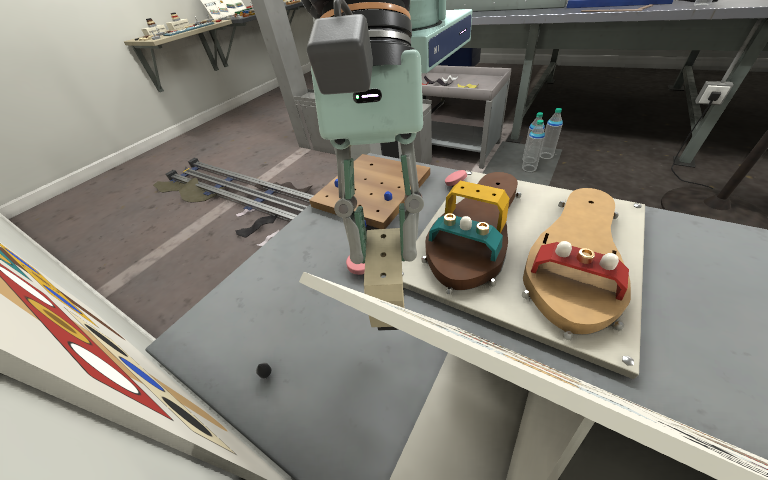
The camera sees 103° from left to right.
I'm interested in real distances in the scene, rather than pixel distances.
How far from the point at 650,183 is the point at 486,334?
2.026 m

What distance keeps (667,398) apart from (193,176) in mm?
2841

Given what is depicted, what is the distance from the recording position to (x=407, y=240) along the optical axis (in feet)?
0.809

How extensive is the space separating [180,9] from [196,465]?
13.022ft

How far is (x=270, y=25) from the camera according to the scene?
6.466ft

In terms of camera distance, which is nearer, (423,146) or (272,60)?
(423,146)

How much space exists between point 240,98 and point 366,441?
4100 mm

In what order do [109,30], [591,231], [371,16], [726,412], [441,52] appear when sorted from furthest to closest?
[109,30]
[441,52]
[591,231]
[726,412]
[371,16]

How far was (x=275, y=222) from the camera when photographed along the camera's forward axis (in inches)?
74.59

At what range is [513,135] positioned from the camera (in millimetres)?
2247

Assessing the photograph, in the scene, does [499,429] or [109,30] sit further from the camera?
[109,30]

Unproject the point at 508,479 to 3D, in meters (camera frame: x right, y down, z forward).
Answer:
(0.096, 0.184, 0.237)

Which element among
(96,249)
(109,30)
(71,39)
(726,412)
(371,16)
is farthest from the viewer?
(109,30)

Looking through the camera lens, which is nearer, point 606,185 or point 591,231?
point 591,231

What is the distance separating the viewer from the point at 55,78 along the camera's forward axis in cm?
231.6

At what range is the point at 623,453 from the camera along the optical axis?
10.00 inches

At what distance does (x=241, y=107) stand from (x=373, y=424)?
3.996 m

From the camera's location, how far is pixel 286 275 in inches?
17.55

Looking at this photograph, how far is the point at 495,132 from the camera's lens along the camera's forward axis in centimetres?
206.7

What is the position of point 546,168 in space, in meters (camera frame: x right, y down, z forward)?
(1.035, -0.456, 1.965)

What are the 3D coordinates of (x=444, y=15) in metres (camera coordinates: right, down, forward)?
(0.169, -0.626, 0.860)

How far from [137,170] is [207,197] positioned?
3.380ft

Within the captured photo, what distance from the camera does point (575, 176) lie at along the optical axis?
1.877m
